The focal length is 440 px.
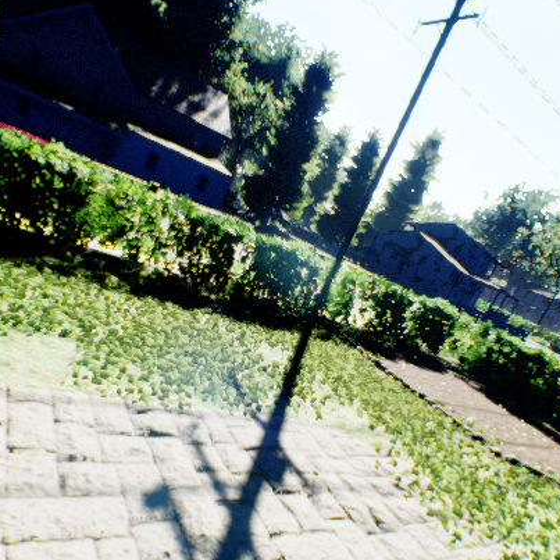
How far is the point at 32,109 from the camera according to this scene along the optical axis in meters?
38.0

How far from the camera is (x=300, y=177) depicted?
1543 inches

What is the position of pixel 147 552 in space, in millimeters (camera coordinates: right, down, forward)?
(-920, 1902, 2914)

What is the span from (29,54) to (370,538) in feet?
144

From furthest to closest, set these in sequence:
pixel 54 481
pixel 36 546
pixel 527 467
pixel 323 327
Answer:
pixel 323 327, pixel 527 467, pixel 54 481, pixel 36 546

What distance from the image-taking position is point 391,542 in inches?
166

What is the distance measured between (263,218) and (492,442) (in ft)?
113

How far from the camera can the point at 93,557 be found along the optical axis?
2.70 meters

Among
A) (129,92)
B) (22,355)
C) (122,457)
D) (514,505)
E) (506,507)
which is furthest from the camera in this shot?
(129,92)

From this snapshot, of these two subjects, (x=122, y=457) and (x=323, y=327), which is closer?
(x=122, y=457)

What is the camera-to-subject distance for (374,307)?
13447 mm

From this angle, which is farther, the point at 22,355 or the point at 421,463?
the point at 421,463

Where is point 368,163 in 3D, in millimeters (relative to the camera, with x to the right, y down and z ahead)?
(10841, -14077, 56552)

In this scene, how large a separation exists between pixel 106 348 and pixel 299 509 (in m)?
3.05

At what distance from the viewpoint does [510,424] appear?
1107 centimetres

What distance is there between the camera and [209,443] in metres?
4.52

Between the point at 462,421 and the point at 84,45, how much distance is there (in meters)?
42.0

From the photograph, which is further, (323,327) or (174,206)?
(323,327)

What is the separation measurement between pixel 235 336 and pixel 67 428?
4.59 metres

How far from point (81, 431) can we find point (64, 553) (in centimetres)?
133

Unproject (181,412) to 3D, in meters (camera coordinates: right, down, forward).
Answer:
(-1.12, 1.51, 4.90)

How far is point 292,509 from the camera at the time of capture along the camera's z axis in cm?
406

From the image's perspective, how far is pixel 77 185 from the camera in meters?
8.26
